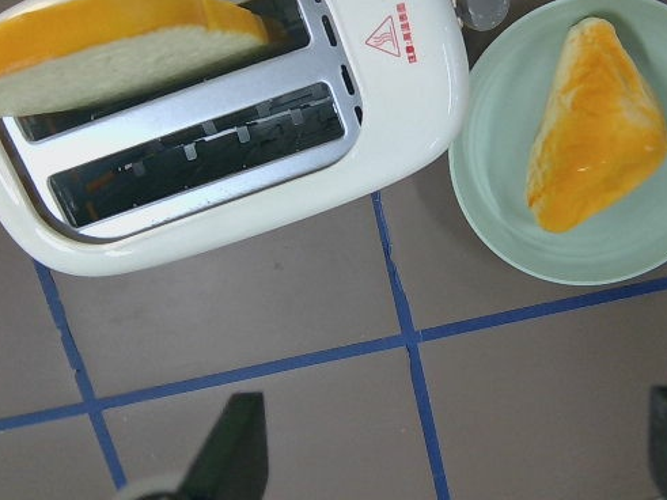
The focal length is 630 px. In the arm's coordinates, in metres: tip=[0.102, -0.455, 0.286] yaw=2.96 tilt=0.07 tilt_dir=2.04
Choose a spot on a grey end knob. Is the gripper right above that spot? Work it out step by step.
Grey end knob: at (485, 0)
Spot straight below the gripper: (405, 187)
Gap right in the picture ≈ 0.033 m
Gap up in the picture ≈ 0.113 m
Picture right, in the arm's axes = (cos(yaw), sin(yaw)) = (cos(2.96), sin(2.96)) = (-0.984, 0.181)
Picture up, in the arm's axes = (-sin(yaw), cos(yaw)) = (-0.181, -0.984)
Move = gap right × picture right + gap up × picture up = 0.033 × (-0.984, 0.181) + 0.113 × (-0.181, -0.984) = (-0.053, -0.105) m
New position = tip + move = (0.102, -0.455) + (-0.053, -0.105) = (0.049, -0.560) m
Length of the move = √((-0.053)² + (-0.105)²) = 0.118 m
Lined up (within 0.02 m)? 0.118 ≥ 0.02, so no
